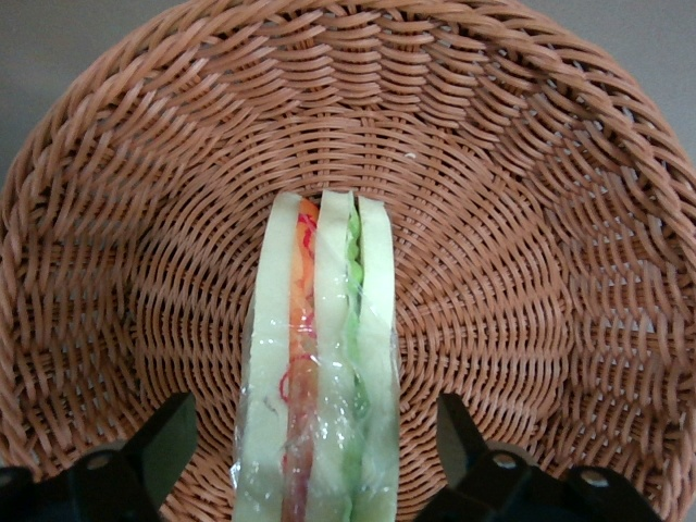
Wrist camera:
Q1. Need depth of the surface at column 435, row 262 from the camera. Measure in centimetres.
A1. 19.8 cm from the camera.

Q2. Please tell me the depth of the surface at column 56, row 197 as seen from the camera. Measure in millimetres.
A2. 163 mm from the camera.

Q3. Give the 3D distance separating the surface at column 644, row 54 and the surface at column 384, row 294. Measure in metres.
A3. Somewhere around 0.170 m.

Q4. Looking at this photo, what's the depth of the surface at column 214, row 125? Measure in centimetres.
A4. Estimated at 18.3 cm.

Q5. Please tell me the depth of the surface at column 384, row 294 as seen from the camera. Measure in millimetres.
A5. Close to 155 mm.

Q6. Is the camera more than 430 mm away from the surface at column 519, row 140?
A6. No

